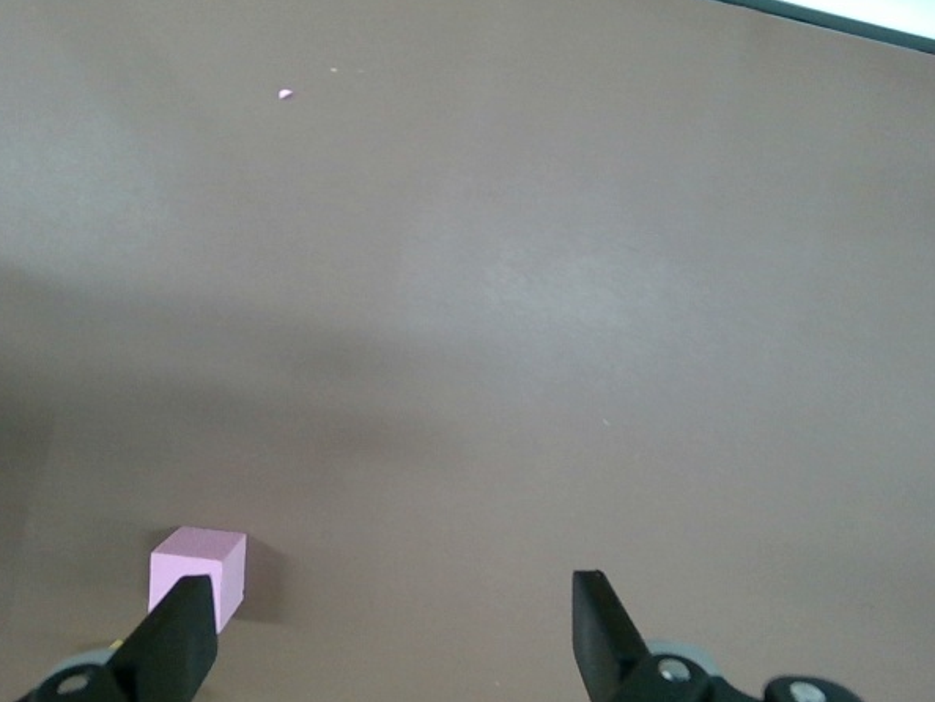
Seen from the wrist camera, the pink block seen at 191,551 is offset from the fingertips by 7.3 inches to the left.
The forward distance from the fingertips along the approach axis to the pink block seen at 191,551 is 12.7 inches.
